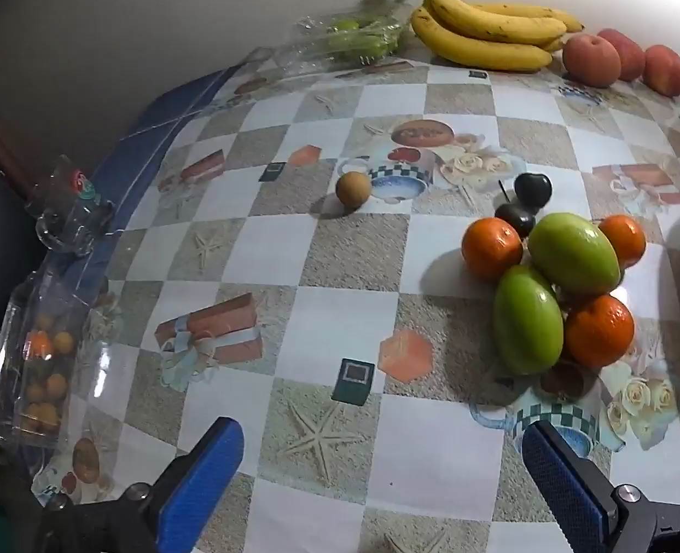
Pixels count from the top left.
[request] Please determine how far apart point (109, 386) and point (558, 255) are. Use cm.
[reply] 33.9 cm
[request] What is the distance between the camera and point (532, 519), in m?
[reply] 0.115 m
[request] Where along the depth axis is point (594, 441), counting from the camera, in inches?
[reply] 4.9 in
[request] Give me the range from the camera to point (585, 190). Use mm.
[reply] 201 mm
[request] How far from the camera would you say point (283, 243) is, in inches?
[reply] 9.7 in
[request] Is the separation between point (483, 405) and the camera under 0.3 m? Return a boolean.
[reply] true
